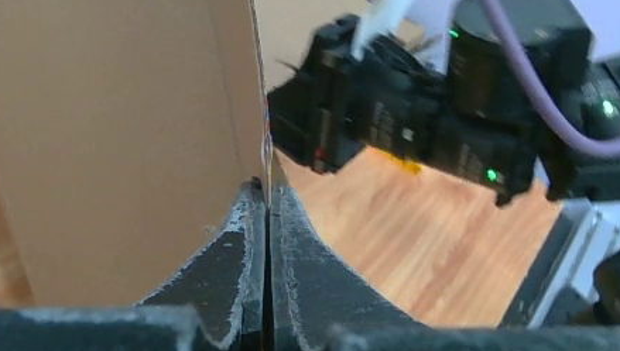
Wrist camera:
Of pixel column 417, row 131 and pixel column 349, row 313, is the latter farther from the camera?
Answer:
no
Measure pixel column 417, row 131 to pixel column 578, row 198, straight line.
Answer:
9.8 cm
Is pixel column 578, row 198 nearer than 17 cm to the camera or not?
Answer:
no
Is pixel column 517, row 171 less than 80 cm out from the lens?
Answer:
yes
Would pixel column 516, row 234 be more than 100 cm from the camera in this shot?
Answer:
no
Next: pixel column 568, row 172 or pixel column 598, row 269, which is closer to the camera?
Answer:
pixel column 568, row 172
Quick check: how far is pixel column 349, row 313 from pixel column 598, row 269?
Answer:
54.8 cm
Distance, pixel column 517, row 171 to pixel column 516, row 234?
Answer:
37.8 cm
